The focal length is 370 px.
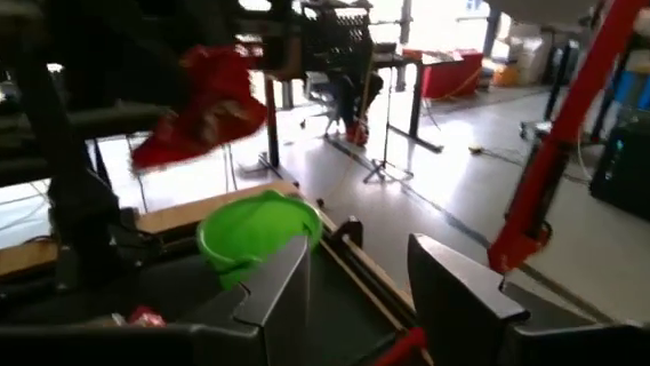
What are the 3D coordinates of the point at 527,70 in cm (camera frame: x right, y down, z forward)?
(293.6, -163.6, 531.8)

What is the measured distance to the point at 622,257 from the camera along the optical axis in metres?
1.986

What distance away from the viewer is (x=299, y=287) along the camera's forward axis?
8.5 cm

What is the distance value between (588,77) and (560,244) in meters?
2.212

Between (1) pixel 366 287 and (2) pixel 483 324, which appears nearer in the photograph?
(2) pixel 483 324

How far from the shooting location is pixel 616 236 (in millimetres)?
2154

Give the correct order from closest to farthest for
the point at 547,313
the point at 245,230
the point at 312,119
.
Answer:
the point at 547,313, the point at 245,230, the point at 312,119

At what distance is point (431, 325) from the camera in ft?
0.288

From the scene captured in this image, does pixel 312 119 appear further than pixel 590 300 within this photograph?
Yes

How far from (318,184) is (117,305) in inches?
87.71

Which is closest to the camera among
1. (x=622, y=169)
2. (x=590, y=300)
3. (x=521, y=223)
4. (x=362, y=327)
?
(x=521, y=223)

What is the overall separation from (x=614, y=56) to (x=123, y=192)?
2.848m

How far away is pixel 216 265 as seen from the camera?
1.486 feet

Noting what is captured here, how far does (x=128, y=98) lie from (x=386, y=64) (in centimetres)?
272.1

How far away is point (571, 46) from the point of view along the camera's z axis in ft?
10.463

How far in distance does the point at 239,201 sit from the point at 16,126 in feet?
2.854

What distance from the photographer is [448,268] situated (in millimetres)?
80

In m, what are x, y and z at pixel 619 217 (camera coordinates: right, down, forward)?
(1.887, 0.223, 2.324)

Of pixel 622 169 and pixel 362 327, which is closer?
pixel 362 327

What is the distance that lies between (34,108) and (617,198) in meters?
3.064

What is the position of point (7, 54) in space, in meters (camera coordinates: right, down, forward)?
(-0.147, -0.060, 0.172)

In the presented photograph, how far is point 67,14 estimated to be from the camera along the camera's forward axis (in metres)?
0.158

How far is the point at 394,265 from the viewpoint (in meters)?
1.928
